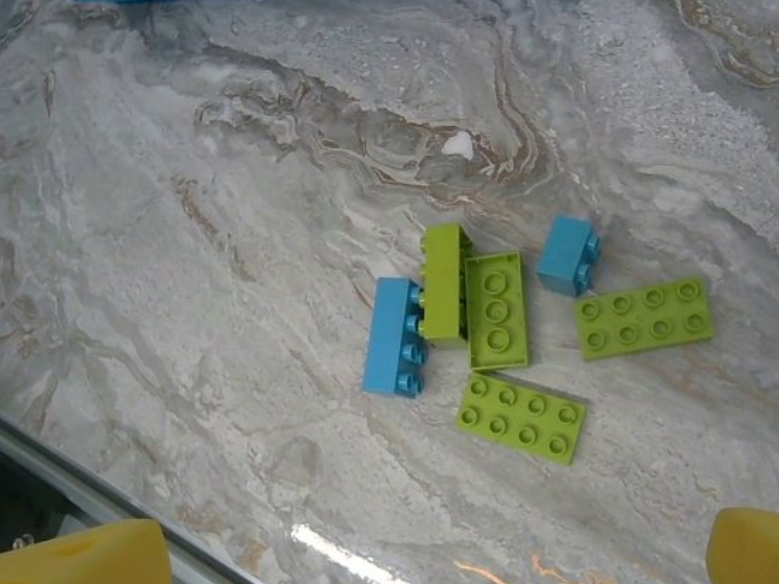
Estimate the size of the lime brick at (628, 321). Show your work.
Actual size ~ 6.2 cm
Edge pixels: (579, 330), (707, 307)
Size in the image = sqrt((707 - 579)**2 + (330 - 307)**2) = 130 px
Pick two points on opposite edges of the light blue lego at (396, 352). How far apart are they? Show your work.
Actual size ~ 6.3 cm
Edge pixels: (391, 394), (407, 279)
Size in the image = sqrt((407 - 391)**2 + (394 - 279)**2) = 116 px
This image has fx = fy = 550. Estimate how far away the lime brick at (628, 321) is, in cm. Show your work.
Depth = focal length * actual size / size in the image = 550 * 6.2 / 130 = 26.2 cm
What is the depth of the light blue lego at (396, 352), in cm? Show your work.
Depth = focal length * actual size / size in the image = 550 * 6.3 / 116 = 29.9 cm
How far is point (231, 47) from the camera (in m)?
0.434
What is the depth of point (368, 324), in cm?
33.9
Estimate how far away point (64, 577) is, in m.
0.071
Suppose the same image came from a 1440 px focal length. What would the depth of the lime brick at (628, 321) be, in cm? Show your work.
Depth = focal length * actual size / size in the image = 1440 * 6.2 / 130 = 68.7 cm
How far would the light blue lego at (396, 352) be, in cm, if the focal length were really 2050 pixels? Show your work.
Depth = focal length * actual size / size in the image = 2050 * 6.3 / 116 = 111.3 cm
